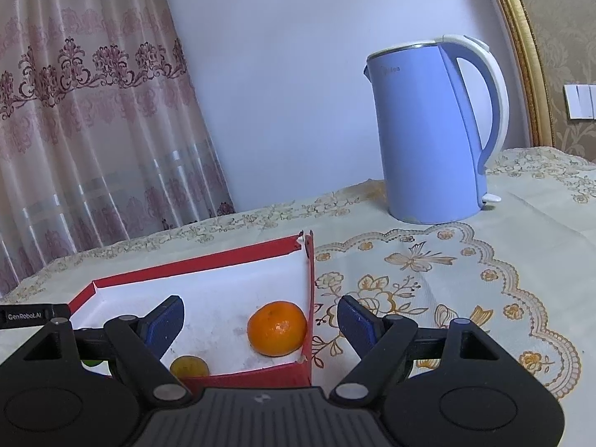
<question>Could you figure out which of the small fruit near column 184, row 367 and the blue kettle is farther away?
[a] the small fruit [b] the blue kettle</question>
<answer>b</answer>
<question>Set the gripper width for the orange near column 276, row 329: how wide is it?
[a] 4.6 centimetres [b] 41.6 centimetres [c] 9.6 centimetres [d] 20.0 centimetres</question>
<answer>a</answer>
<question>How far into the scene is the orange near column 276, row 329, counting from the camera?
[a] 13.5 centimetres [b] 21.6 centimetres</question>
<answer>b</answer>
